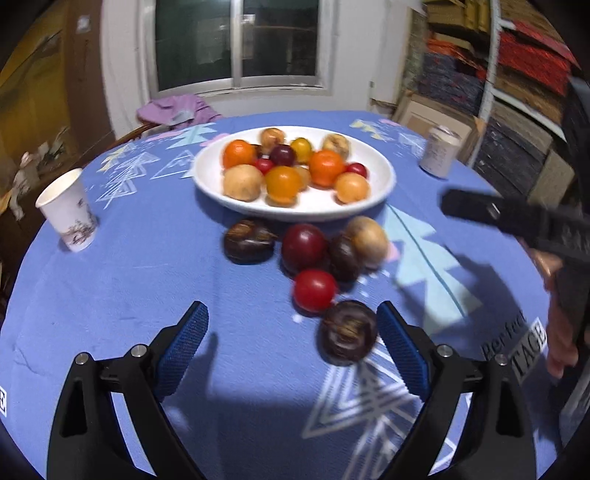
Query: how about the tan fruit seen at (367, 240), is it farther than 0.4m from the camera
Result: no
Query: Tell me: the red tomato seen at (314, 290) or the white plate seen at (384, 174), which is nearer the camera?
Result: the red tomato
Query: How far is the drink can seen at (441, 155) from where the picture was taken?
Result: about 0.308m
Query: Which is nearest the camera out of the spot at pixel (240, 372) and the spot at pixel (290, 319)?
Result: the spot at pixel (240, 372)
Query: For this photo, is the spot at pixel (295, 83) or the dark red plum seen at (304, 249) closer to the camera?
Result: the dark red plum seen at (304, 249)
Query: What depth does the camera see the dark brown fruit seen at (249, 242) at?
Result: about 0.181m
